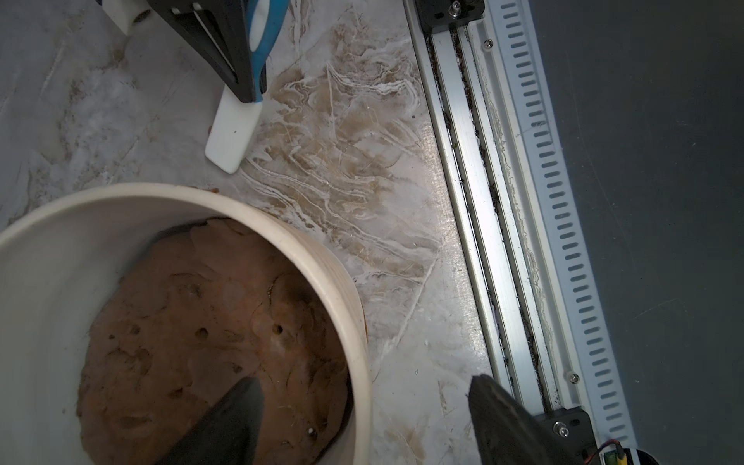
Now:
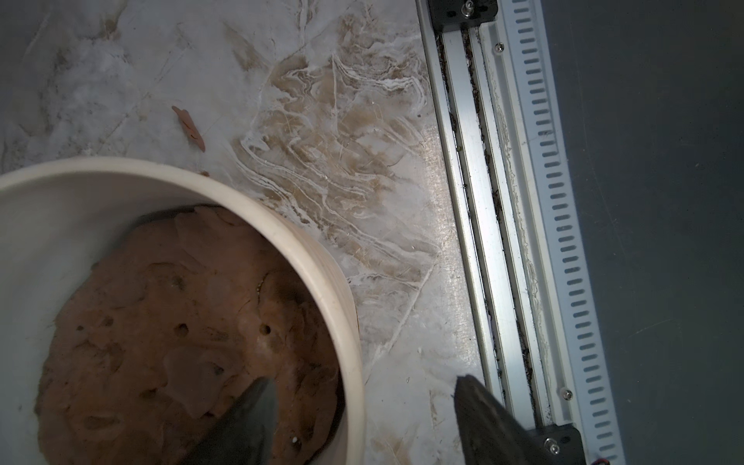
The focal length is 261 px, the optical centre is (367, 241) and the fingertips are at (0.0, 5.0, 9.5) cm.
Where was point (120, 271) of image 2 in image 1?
[144, 284]
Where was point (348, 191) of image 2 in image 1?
[349, 194]
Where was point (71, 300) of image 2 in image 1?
[102, 312]
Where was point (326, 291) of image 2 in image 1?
[329, 289]
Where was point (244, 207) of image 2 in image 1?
[251, 218]
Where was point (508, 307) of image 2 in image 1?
[510, 297]
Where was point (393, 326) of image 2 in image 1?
[400, 320]
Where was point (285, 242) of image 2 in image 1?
[291, 247]
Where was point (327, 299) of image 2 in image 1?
[331, 296]
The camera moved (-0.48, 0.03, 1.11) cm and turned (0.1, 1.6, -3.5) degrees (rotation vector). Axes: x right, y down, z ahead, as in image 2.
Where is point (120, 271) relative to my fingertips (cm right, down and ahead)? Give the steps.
Same point in image 1: (144, 284)
Lens distortion: small
With the camera's turn undone = (144, 284) rotated by (-0.1, -1.6, 3.5) degrees = (129, 271)
Disparity in x = 129 − 120 = 9 px, too small to triangulate
Depth ≈ 16.0 cm
Right of the camera = (x − centre x) × depth / focal length = (120 − 367) × 16.0 / 261 = -15.1 cm
Down from the camera = (y − centre y) × depth / focal length = (271 − 241) × 16.0 / 261 = 1.8 cm
From the fingertips = (right, down, depth) − fingertips = (-15.1, 1.8, 16.0) − (0.0, 5.0, 9.5) = (-15.1, -3.2, 6.5) cm
If I closed now, would that point be between the fingertips? no
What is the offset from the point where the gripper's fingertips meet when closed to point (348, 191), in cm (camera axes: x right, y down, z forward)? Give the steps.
Same point in image 1: (349, 194)
Lens distortion: small
With the camera's turn undone = (349, 194) rotated by (-0.1, -1.6, 3.5) degrees = (345, 193)
Disparity in x = 345 − 348 = -3 px, too small to triangulate
Depth ≈ 27.7 cm
Right of the camera ≈ -2.0 cm
Down from the camera ≈ -5.0 cm
From the fingertips = (right, down, depth) − fingertips = (-2.0, -5.0, 27.7) − (0.0, 5.0, 9.5) = (-2.0, -10.0, 18.2) cm
If I closed now, would that point be between the fingertips? no
